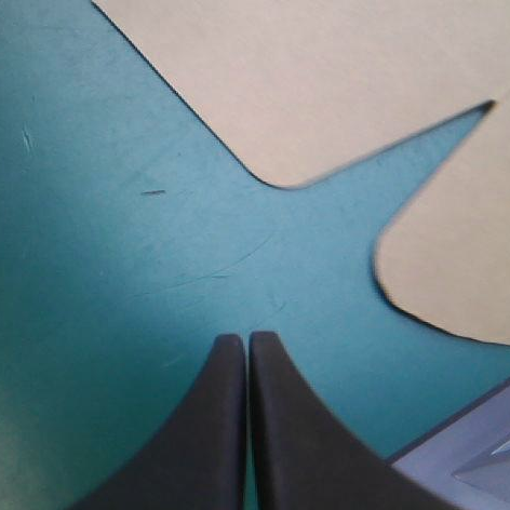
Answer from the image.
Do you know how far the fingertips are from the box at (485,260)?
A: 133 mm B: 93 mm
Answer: A: 133 mm
